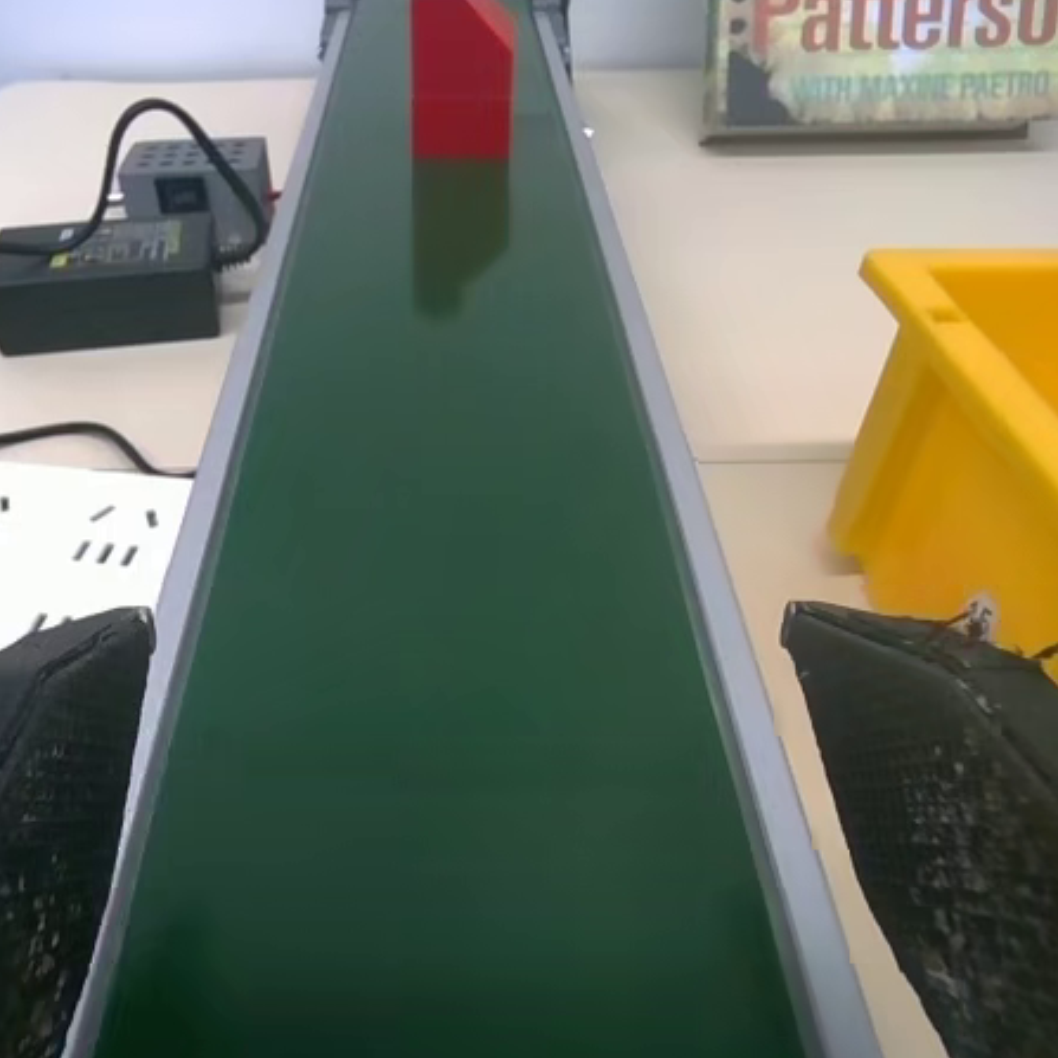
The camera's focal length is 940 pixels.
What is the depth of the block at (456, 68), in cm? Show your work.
Actual span ≈ 3.0 cm
Edges: (413, 68), (514, 68)
Span in the image = 514 - 413 = 101 px
Distance from the camera = focal length × actual span / span in the image = 940 × 3.0 / 101 = 27.9 cm
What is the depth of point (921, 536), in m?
0.213
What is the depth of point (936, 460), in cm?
20.4
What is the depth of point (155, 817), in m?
0.123
